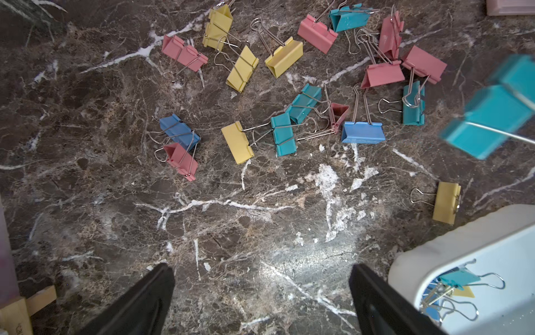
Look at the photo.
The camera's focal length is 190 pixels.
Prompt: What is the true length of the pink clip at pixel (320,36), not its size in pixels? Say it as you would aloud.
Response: Five centimetres.

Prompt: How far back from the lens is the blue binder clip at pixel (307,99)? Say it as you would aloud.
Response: Twenty-five centimetres.

